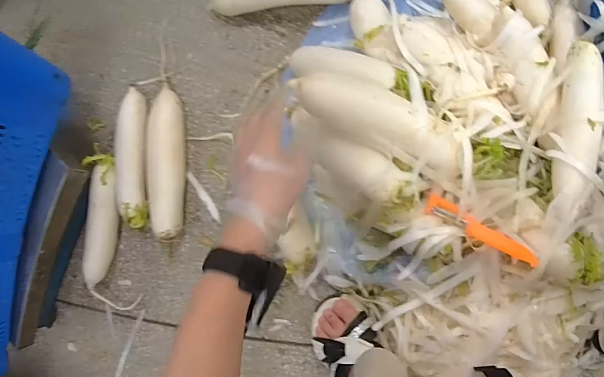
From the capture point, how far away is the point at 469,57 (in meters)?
0.48

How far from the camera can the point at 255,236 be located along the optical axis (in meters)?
0.36

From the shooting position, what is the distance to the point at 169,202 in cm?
62.9

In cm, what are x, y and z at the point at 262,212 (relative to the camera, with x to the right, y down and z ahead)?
(-3.7, 2.2, 37.0)

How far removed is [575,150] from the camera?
394mm

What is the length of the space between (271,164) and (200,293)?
0.14 meters

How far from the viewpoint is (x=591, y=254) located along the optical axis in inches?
15.47

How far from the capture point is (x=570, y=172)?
0.40 metres

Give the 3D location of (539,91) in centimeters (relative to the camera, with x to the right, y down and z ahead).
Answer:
(30.3, -13.9, 44.5)

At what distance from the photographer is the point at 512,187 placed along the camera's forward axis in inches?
17.94

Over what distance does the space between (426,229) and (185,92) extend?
0.48m

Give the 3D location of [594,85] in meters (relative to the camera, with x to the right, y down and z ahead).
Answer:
(0.359, -0.147, 0.394)

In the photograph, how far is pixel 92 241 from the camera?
25.33 inches

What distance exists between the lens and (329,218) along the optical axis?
0.59 metres

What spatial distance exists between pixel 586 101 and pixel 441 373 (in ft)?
1.35

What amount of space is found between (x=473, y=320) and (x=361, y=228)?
0.655 feet
